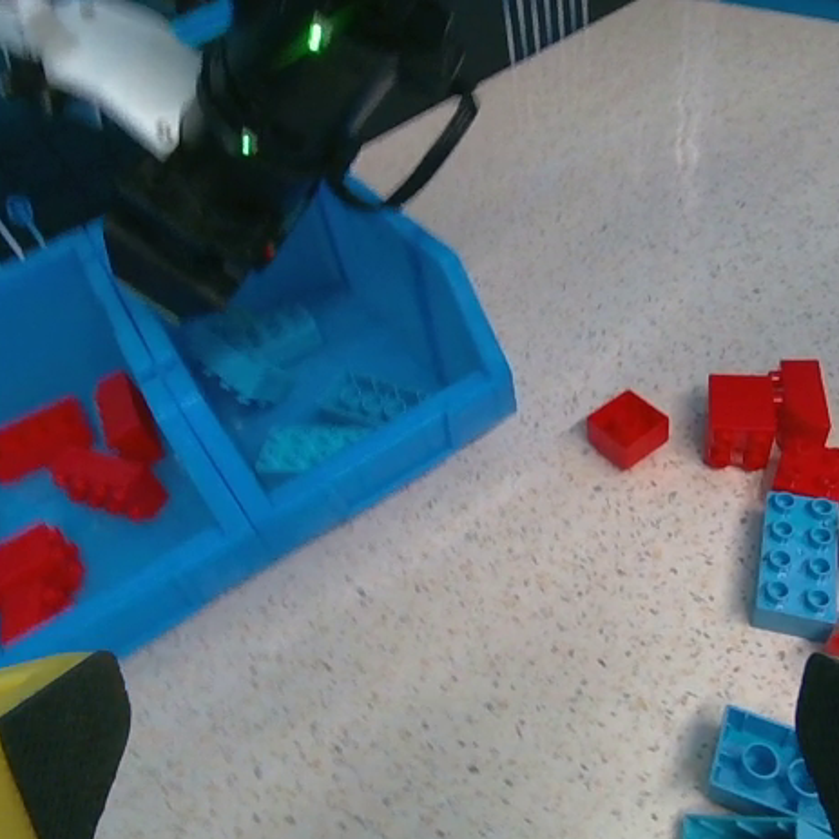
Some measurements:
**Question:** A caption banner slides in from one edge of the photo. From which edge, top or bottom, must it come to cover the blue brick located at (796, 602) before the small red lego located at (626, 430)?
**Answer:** bottom

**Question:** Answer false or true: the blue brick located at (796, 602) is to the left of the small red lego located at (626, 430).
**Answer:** false

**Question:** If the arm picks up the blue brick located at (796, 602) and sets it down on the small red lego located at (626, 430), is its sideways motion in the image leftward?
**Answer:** yes

